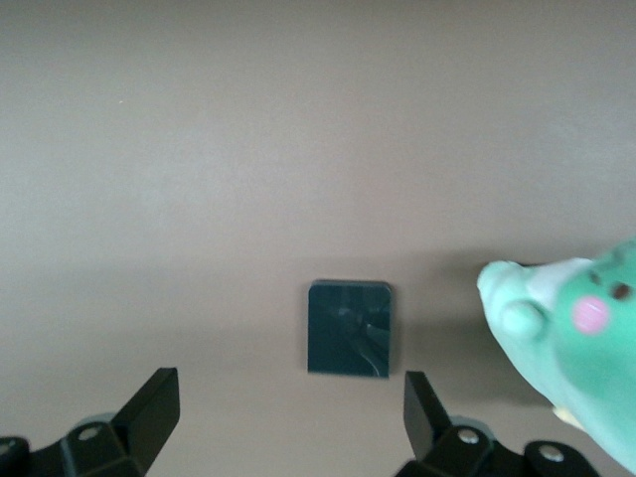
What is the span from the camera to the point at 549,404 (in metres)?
0.327

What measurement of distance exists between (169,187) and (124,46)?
0.138m

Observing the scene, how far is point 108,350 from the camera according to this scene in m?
0.385

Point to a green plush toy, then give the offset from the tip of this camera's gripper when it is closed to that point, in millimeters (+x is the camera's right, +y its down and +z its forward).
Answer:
(576, 348), offset (135, -7, 21)

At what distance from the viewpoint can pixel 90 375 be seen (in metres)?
0.391

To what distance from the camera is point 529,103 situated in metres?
0.310

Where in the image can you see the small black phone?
(348,327)

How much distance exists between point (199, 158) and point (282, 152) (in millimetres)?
79

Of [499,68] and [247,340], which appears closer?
[499,68]

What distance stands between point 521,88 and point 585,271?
182 millimetres

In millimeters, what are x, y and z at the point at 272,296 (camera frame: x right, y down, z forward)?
(-44, 52, 356)

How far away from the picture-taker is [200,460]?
0.382 m

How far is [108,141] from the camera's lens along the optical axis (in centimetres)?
36.7

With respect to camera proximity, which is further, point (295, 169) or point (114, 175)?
point (114, 175)

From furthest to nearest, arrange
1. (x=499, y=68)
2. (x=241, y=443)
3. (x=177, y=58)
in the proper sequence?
(x=241, y=443), (x=177, y=58), (x=499, y=68)

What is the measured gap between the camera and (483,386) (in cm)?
33.4

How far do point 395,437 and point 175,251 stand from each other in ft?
0.880

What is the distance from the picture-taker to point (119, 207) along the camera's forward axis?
37.1 cm

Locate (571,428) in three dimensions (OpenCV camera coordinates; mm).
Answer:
(215, 162, 326)
